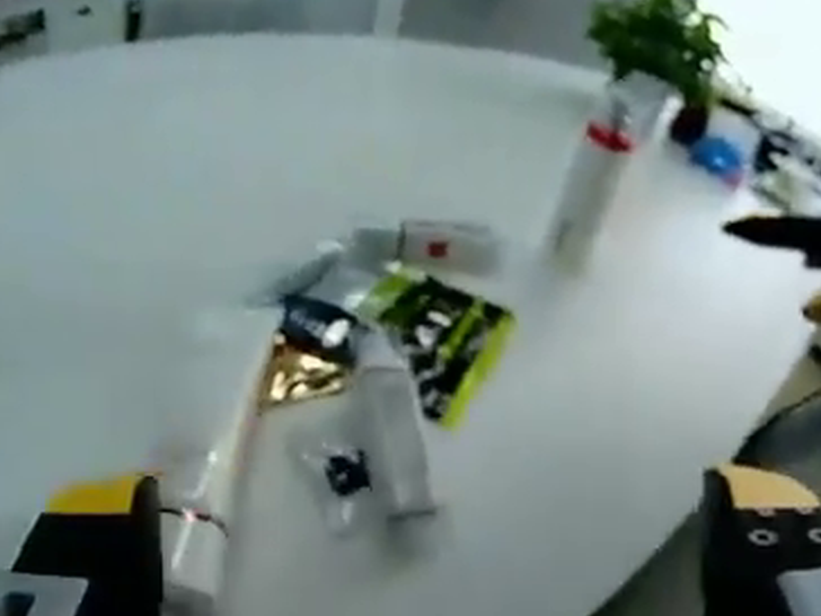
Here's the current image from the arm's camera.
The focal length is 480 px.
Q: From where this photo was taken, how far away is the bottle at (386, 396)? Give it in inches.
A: 9 inches
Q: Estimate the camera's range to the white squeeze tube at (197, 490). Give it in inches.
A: 7 inches
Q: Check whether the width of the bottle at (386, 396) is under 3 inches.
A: Yes
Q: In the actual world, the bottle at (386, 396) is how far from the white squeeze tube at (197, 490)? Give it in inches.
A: 4 inches
